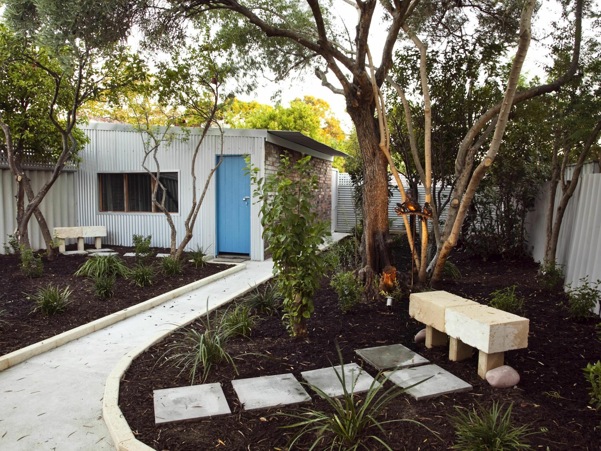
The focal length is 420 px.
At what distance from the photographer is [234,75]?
8046mm

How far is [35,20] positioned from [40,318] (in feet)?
12.2

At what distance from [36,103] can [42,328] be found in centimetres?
565

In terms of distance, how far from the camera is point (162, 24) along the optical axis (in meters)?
5.73

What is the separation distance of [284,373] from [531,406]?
5.95 ft

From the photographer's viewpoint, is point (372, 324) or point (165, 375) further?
point (372, 324)

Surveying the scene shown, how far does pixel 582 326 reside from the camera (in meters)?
4.33

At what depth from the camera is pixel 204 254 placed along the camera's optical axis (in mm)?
9344

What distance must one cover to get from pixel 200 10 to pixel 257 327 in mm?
4566

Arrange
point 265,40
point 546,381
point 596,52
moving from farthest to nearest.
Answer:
1. point 265,40
2. point 596,52
3. point 546,381

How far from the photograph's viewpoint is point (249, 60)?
26.1 ft

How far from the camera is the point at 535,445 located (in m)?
2.36

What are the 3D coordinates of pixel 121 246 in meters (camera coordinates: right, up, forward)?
(-4.32, -0.51, 10.23)

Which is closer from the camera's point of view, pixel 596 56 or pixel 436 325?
pixel 436 325

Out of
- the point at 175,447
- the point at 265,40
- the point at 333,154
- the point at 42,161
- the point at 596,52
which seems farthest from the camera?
the point at 333,154

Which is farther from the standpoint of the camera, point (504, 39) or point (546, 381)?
point (504, 39)

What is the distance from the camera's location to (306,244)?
3.84 m

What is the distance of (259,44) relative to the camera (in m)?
7.53

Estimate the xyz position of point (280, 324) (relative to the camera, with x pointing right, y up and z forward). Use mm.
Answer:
(-219, -1088, 4582)

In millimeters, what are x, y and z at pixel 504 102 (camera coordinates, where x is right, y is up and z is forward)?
(1908, 1149, 3857)

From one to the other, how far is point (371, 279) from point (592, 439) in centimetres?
330

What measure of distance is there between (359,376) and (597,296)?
2.91m

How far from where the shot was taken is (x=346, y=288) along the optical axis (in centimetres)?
536
